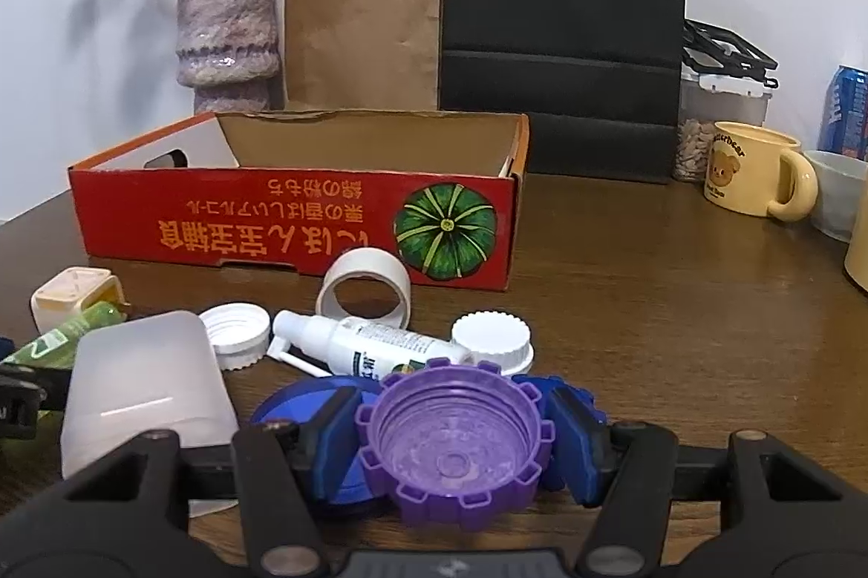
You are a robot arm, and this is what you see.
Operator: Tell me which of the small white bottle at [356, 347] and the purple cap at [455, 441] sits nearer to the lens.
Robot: Going with the purple cap.
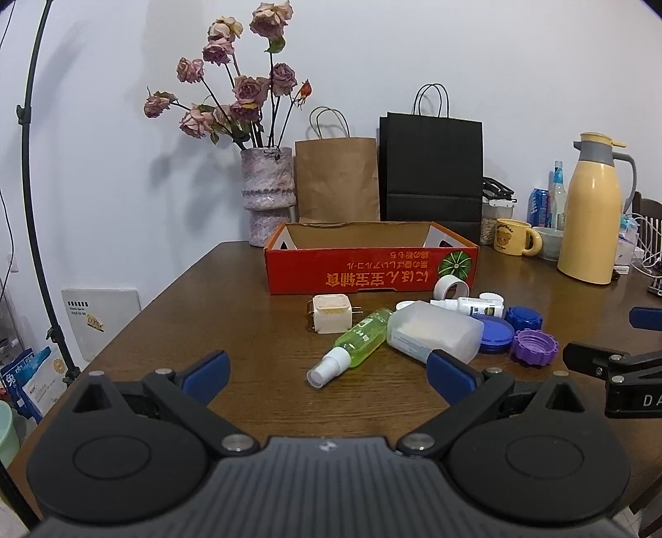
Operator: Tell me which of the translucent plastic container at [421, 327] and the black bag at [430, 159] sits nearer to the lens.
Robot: Going with the translucent plastic container.
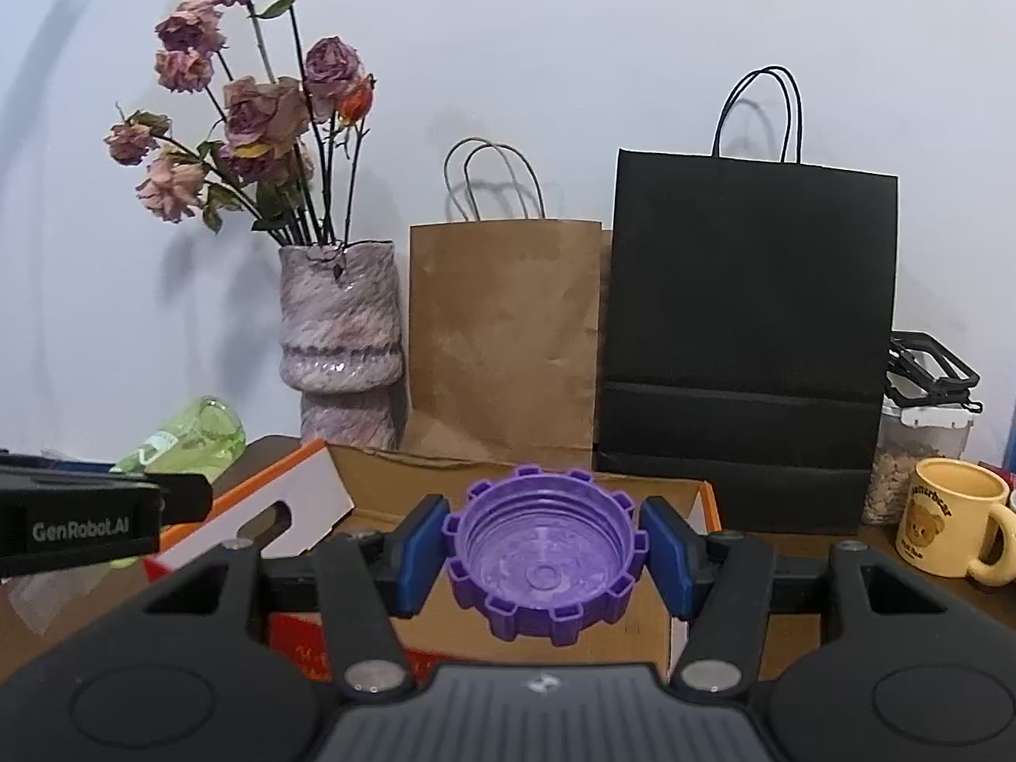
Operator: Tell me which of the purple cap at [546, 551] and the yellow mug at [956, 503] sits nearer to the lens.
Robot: Going with the purple cap.
